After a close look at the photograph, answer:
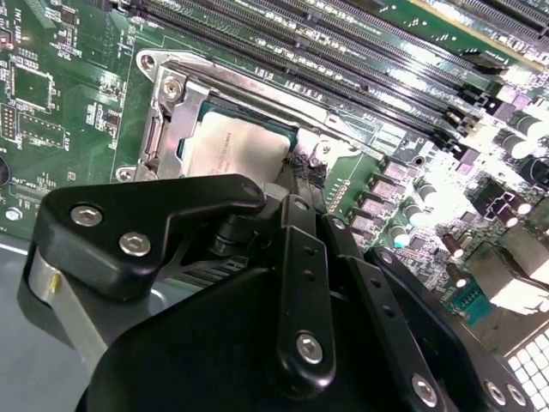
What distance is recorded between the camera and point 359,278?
0.301ft

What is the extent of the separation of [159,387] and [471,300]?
0.640ft

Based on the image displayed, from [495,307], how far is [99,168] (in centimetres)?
22.0

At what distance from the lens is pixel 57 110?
0.149 m

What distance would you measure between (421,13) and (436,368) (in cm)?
10.5

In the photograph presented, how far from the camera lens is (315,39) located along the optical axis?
0.130m

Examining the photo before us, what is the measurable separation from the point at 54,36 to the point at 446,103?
161 mm

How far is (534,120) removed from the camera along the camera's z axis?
140mm

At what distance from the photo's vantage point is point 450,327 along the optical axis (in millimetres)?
94

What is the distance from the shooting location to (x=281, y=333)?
0.206 ft

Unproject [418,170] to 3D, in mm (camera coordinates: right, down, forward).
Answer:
(68, -16, 159)

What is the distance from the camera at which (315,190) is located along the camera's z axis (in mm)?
145

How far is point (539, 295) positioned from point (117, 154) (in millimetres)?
210

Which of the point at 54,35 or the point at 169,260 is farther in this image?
the point at 54,35

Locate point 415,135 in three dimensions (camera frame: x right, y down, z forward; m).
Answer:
(0.063, -0.031, 0.150)

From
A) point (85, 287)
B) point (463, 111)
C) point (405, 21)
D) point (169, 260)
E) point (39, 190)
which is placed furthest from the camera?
point (39, 190)

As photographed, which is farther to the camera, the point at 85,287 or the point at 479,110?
the point at 479,110

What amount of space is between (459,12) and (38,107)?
0.176m

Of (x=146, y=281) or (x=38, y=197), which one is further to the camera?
(x=38, y=197)

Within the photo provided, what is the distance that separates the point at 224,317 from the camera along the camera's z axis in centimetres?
7.0

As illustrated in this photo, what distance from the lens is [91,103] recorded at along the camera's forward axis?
14.7 centimetres

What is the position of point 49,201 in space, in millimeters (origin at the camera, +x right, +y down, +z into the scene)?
(-47, -1, 70)

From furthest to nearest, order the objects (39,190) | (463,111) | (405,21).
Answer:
1. (39,190)
2. (463,111)
3. (405,21)
